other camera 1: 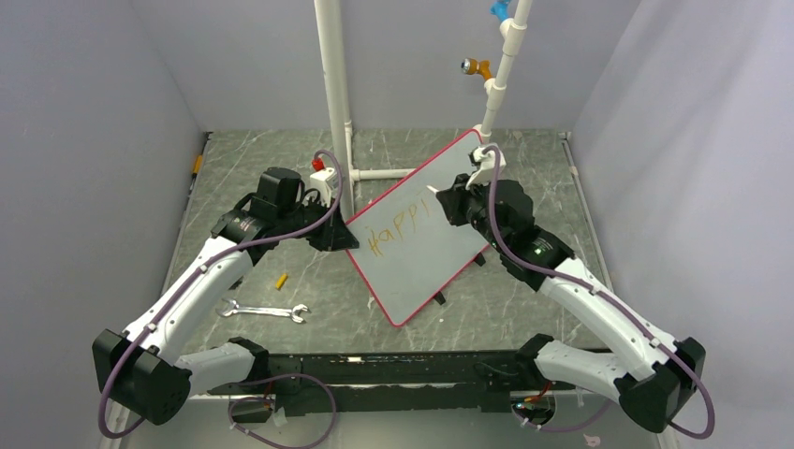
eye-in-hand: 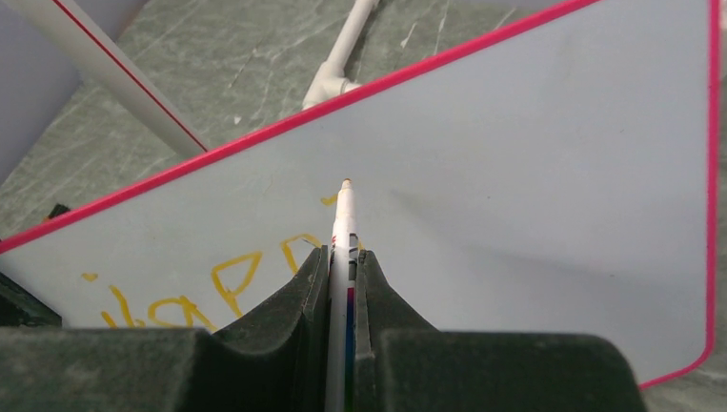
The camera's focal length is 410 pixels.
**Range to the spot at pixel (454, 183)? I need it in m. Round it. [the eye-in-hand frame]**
Somewhere near 0.23 m.

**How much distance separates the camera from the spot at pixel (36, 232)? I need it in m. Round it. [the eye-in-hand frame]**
Somewhere near 0.21 m.

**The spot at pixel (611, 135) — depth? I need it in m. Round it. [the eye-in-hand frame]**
Somewhere near 0.22 m.

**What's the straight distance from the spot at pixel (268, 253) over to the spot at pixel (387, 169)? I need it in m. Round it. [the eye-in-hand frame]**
My estimate is 0.08 m.

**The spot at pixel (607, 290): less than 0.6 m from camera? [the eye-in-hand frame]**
yes

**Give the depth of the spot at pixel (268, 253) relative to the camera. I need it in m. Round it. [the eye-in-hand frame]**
Its depth is about 0.24 m.

